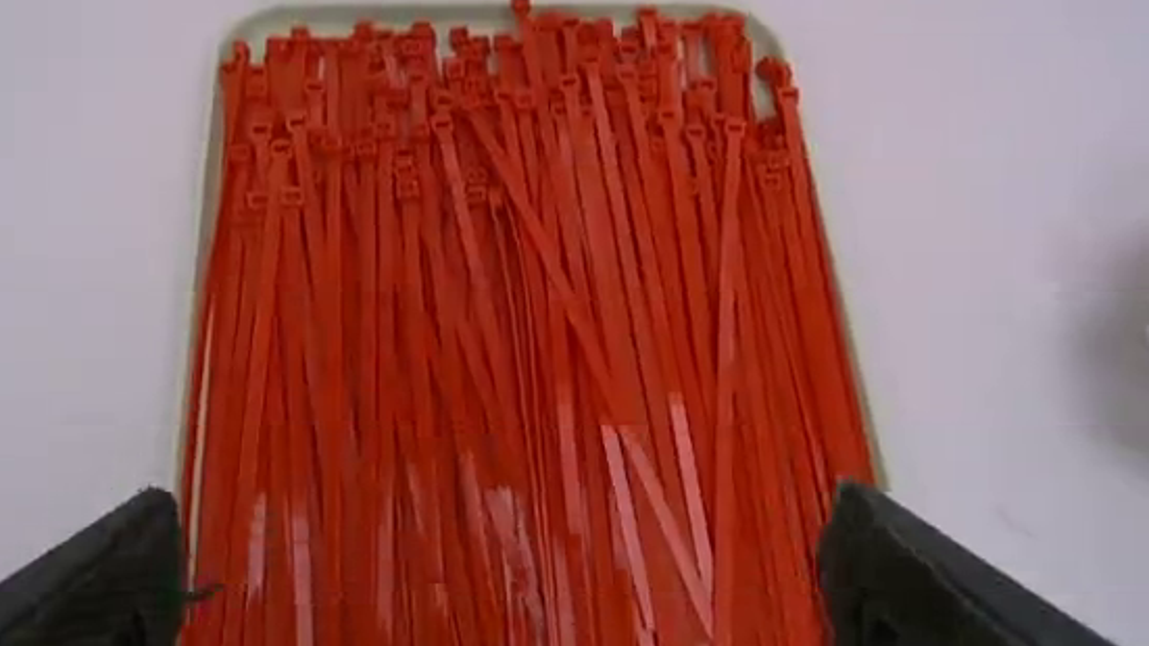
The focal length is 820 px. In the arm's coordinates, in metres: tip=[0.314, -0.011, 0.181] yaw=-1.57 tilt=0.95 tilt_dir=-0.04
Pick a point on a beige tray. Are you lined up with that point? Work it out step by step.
Beige tray: at (207, 205)
Spot straight below the gripper: (475, 616)
Error right in the picture: about -0.113 m
Error up in the picture: about 0.154 m
Picture right, in the arm's axes = (cos(yaw), sin(yaw)) = (cos(-1.57), sin(-1.57)) = (0.001, -1.000)
Picture up, in the arm's axes = (-sin(yaw), cos(yaw)) = (1.000, 0.001)
Move = error right * picture right + error up * picture up = -0.113 * (0.001, -1.000) + 0.154 * (1.000, 0.001) = (0.154, 0.113) m
Goal = tip + move = (0.314, -0.011) + (0.154, 0.113) = (0.468, 0.102) m
Distance to move = sqrt(0.154^2 + 0.113^2) = 0.191 m
Lined up (within 0.02 m)? 0.191 >= 0.02, so no
